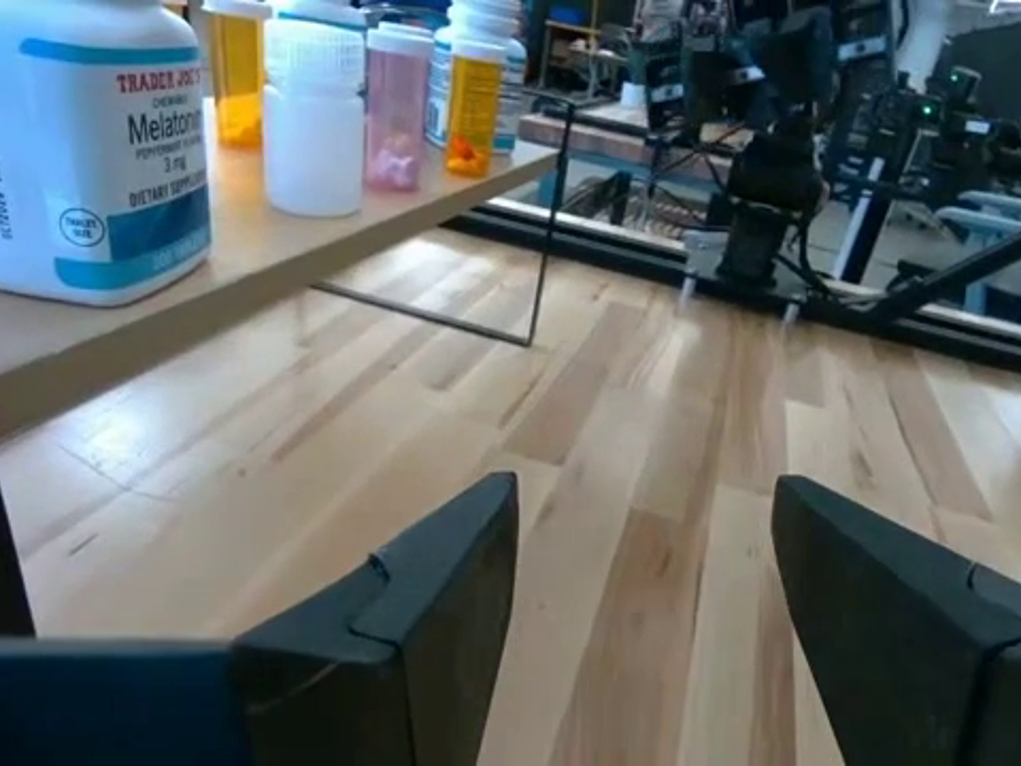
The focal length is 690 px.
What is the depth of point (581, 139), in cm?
173.4
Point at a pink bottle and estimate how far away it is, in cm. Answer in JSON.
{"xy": [400, 50], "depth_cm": 27.6}
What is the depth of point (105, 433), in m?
0.347
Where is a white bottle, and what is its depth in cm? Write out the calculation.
Pixel: (315, 52)
Opposite edges: (264, 118), (362, 118)
Span in pixels = 362 - 264 = 98 px
True span ~ 3.2 cm
Distance = focal length * true span / span in pixels = 690 * 3.2 / 98 = 22.5 cm
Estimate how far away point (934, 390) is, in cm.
60.4
